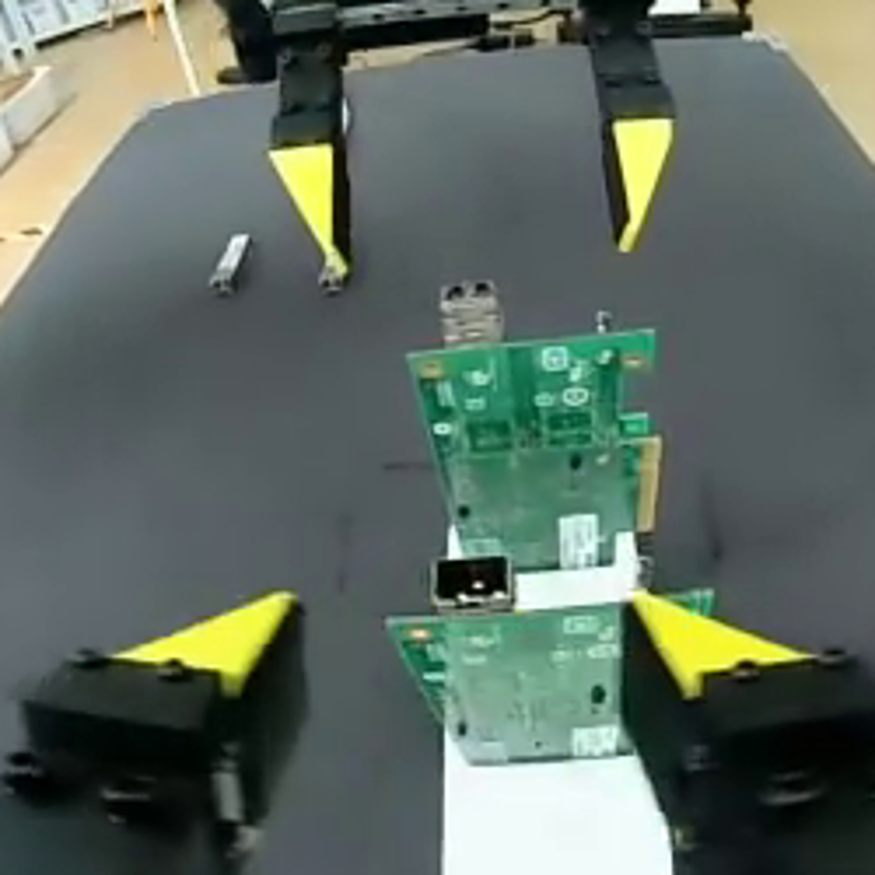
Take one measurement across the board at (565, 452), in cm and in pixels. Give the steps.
True size ~ 6.2 cm
Endpoints: (439, 463), (645, 446)
Size in the image = sqrt((645 - 439)**2 + (463 - 446)**2) = 207 px
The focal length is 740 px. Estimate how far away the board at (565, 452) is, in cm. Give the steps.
Depth = focal length * true size / size in the image = 740 * 6.2 / 207 = 22.2 cm
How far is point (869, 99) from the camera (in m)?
2.030
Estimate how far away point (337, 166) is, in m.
0.224
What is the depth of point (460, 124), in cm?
58.7
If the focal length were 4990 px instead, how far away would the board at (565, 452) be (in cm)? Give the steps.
Depth = focal length * true size / size in the image = 4990 * 6.2 / 207 = 149.5 cm
